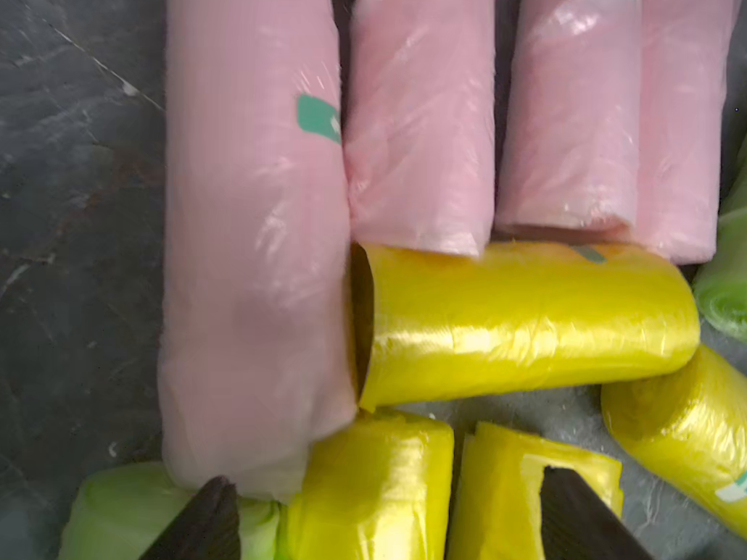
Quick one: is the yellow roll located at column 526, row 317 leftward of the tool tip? no
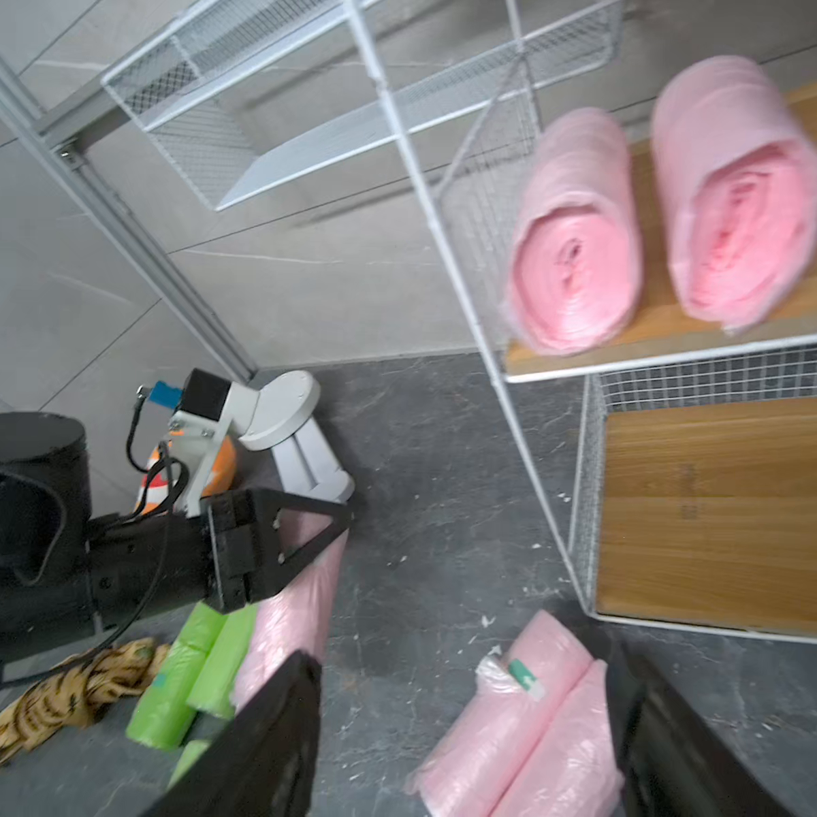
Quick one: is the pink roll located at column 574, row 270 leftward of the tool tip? no
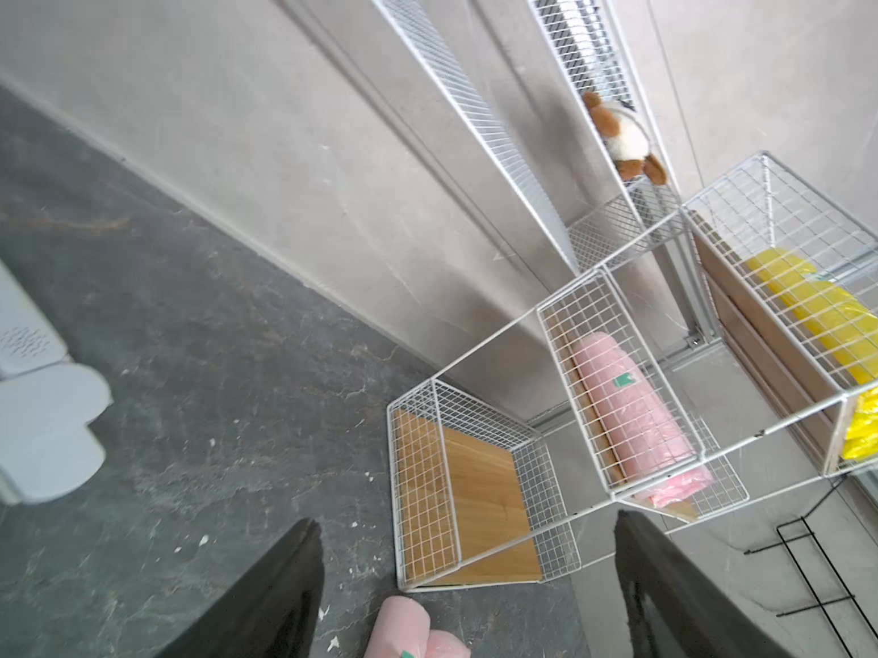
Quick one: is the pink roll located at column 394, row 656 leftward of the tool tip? yes
